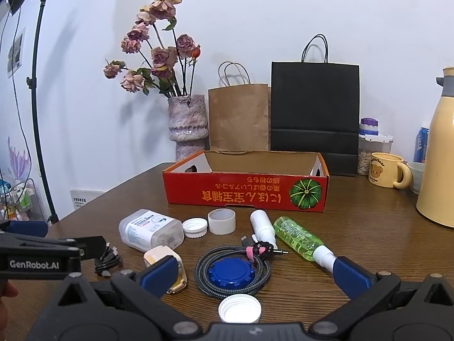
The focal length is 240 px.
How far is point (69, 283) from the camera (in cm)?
6.5
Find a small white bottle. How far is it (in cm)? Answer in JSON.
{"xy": [146, 229], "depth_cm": 30.5}
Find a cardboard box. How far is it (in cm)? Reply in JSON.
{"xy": [278, 180], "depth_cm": 42.8}
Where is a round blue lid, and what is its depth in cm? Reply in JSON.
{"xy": [228, 273], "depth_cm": 26.2}
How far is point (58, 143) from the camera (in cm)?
99.4
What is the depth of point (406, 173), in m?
0.512
